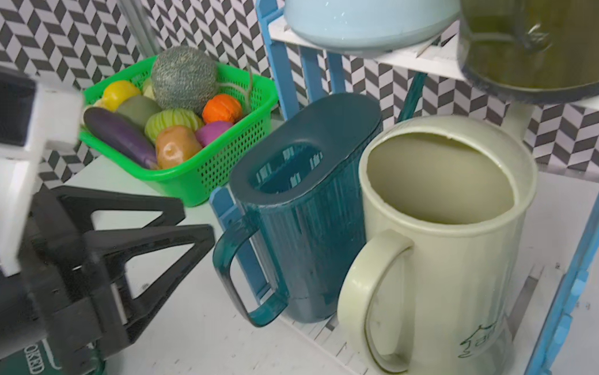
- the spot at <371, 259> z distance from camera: 8.5 inches
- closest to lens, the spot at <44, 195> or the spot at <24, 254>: the spot at <24, 254>
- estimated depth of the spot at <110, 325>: 8.5 inches
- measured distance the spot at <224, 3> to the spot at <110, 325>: 23.0 inches
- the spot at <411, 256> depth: 8.9 inches
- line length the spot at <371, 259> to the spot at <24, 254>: 7.0 inches
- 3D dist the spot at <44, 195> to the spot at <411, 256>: 8.6 inches
